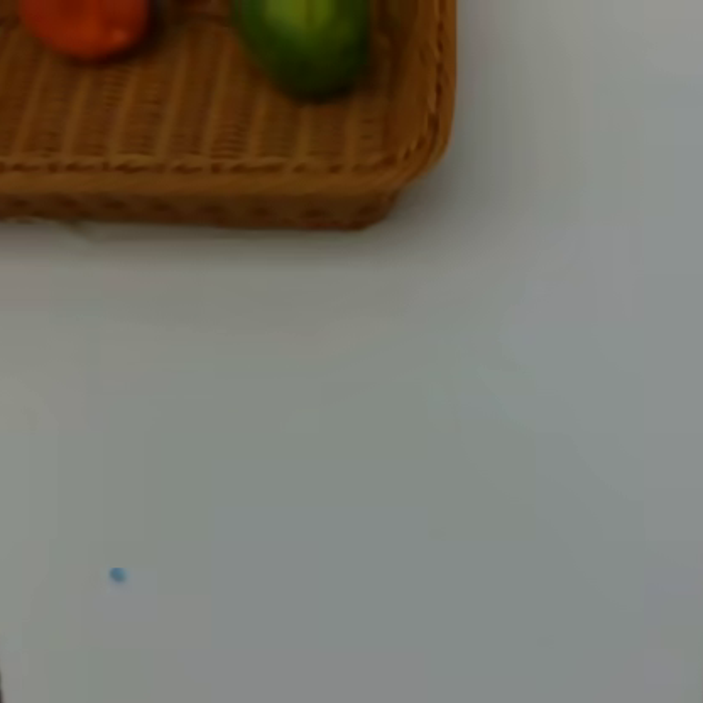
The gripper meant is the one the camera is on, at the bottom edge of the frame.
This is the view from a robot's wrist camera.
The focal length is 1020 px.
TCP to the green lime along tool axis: 42.8 cm
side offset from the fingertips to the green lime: 0.7 cm left
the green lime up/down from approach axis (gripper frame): 5.0 cm up
